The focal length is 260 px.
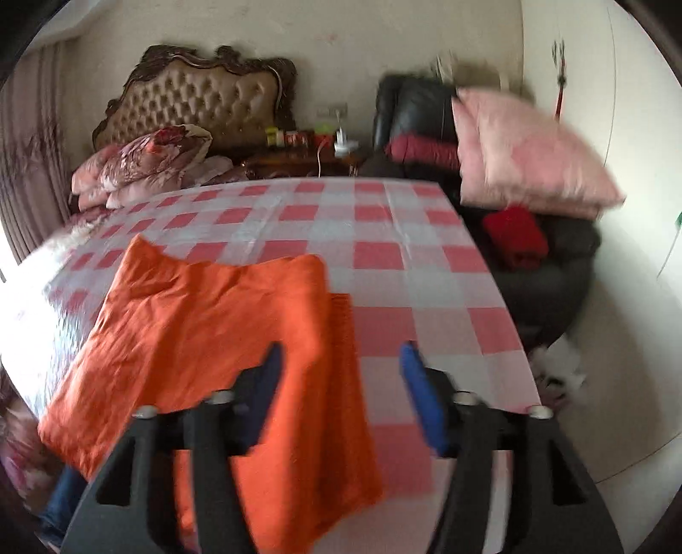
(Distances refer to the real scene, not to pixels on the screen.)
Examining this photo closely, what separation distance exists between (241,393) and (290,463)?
0.08 m

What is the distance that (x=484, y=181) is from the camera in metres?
0.67

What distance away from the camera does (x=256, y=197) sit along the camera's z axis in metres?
0.46

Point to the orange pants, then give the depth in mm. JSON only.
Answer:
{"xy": [204, 333], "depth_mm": 209}

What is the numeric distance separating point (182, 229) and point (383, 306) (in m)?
0.36

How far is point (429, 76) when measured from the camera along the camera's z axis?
940 mm

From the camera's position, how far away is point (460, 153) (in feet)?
2.57

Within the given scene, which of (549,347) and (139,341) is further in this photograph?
(549,347)

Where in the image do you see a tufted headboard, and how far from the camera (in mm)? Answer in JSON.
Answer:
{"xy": [200, 98], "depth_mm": 1188}

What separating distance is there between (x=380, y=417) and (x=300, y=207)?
1.130 ft

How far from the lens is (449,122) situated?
87.8cm

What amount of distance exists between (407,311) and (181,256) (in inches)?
12.03

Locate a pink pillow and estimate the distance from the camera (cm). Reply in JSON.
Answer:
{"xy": [524, 149], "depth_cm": 53.9}

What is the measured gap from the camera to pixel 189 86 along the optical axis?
1126 millimetres

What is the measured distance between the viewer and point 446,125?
89.1cm

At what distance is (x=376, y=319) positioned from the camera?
0.778 ft

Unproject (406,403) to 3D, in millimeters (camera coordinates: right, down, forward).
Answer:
(47, 88, 175)

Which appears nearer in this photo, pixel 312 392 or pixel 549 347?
pixel 312 392

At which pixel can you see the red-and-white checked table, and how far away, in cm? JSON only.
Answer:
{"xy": [383, 260], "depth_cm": 30.5}

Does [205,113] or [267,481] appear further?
[205,113]

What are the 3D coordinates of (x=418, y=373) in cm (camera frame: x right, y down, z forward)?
(2.9, 3.4, 9.3)
